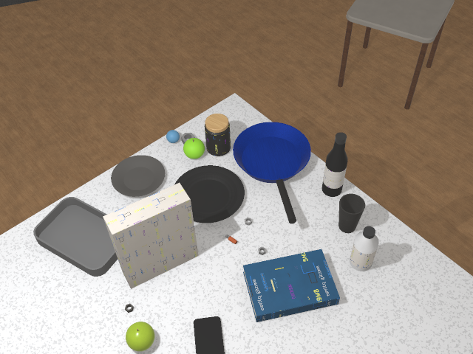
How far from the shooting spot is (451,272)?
5.000 feet

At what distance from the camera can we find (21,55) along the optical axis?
3383 millimetres

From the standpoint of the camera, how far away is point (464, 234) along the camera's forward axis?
2.522 m

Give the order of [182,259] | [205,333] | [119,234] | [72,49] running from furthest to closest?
[72,49]
[182,259]
[205,333]
[119,234]

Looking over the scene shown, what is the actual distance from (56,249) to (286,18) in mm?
2459

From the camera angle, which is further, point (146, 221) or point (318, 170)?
point (318, 170)

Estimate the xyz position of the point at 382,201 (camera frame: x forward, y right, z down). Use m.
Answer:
(2.647, 0.677, 0.115)

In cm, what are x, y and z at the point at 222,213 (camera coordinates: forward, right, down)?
(164.9, -4.2, 10.6)

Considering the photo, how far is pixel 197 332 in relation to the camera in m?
1.425

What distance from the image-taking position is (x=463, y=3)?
3615mm

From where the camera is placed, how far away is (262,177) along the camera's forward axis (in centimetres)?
174.0

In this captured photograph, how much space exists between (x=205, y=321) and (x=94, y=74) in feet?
7.163

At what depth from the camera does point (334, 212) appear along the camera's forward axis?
1657mm

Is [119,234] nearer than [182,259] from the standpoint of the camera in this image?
Yes

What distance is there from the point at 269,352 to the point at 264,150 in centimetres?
65.8

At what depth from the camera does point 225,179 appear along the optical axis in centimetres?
173.1

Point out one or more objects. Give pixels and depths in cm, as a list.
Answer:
- pan [273, 155]: 179.4 cm
- ball [173, 136]: 181.1 cm

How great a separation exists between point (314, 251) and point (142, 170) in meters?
0.595
